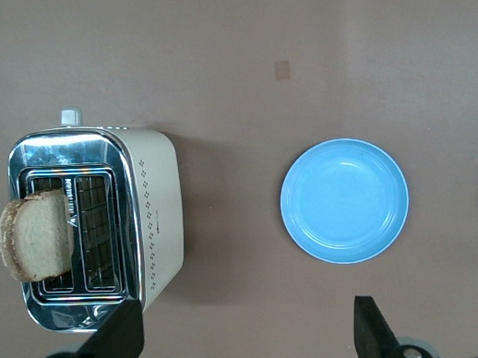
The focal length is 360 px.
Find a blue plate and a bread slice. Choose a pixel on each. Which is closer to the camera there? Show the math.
Blue plate: at (345, 199), depth ≈ 57.2 cm
Bread slice: at (35, 231), depth ≈ 39.5 cm
Comparison: 39.5 < 57.2
Answer: bread slice
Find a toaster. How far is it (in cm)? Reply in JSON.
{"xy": [115, 173], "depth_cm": 40.9}
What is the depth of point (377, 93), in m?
0.56
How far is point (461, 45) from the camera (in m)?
0.55
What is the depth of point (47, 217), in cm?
40.8
